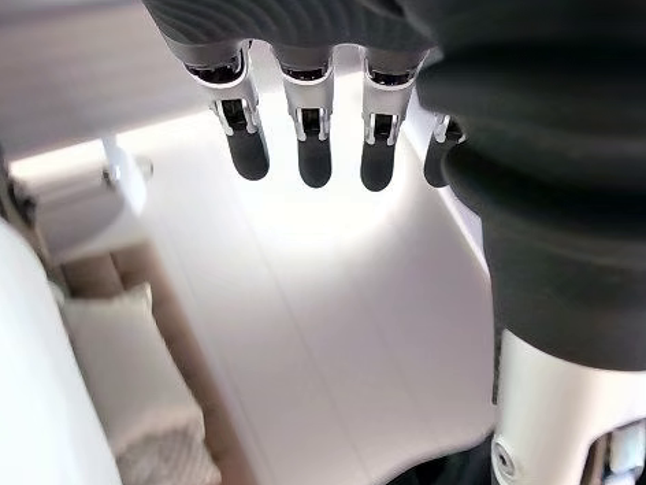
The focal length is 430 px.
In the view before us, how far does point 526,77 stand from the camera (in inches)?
2.10

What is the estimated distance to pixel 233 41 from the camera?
9.8 centimetres

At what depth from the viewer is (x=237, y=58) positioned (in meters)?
0.12

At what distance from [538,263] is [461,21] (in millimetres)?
37

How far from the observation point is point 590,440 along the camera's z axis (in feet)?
0.25

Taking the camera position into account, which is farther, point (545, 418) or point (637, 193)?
point (545, 418)

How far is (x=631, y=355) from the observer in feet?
0.22

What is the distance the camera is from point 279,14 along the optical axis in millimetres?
78

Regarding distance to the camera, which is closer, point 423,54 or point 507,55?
point 507,55

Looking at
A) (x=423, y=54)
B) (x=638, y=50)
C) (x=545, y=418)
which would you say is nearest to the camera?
(x=638, y=50)

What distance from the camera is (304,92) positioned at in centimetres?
15.0

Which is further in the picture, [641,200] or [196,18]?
[196,18]

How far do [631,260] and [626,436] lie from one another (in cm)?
3.7

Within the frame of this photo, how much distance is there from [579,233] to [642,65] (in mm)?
22

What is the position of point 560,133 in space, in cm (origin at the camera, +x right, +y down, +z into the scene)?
(3.0, -1.4, 5.4)

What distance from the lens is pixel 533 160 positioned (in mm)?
60

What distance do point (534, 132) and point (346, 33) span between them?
4.1 cm

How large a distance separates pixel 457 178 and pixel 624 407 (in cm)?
4.9

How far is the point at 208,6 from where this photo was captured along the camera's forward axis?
0.08 meters

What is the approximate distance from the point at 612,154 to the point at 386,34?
0.04 meters

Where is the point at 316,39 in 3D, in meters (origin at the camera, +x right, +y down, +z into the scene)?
(-0.001, -0.038, 0.084)

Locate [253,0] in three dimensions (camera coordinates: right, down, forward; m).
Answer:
(-0.011, -0.041, 0.076)

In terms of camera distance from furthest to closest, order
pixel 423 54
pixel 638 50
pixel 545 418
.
pixel 423 54 → pixel 545 418 → pixel 638 50
